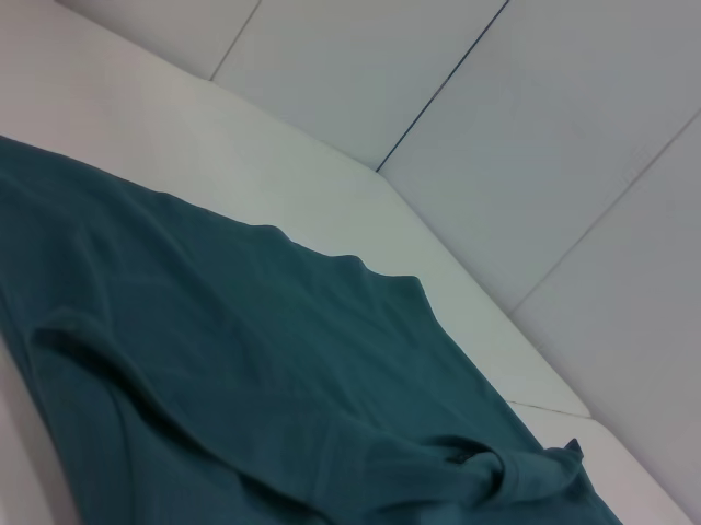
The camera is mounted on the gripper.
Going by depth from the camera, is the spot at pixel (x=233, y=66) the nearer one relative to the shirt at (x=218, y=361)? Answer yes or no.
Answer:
No
